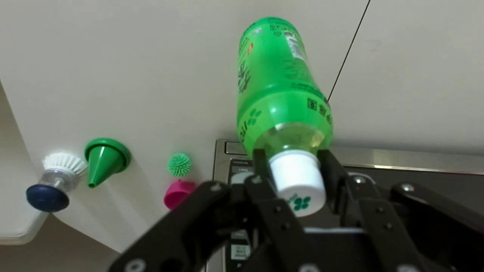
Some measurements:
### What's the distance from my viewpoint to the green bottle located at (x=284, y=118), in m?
0.169

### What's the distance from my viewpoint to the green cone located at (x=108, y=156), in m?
0.422

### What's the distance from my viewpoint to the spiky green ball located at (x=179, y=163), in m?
0.437

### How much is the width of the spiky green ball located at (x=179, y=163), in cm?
3.6

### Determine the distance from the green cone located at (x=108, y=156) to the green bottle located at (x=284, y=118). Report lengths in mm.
345

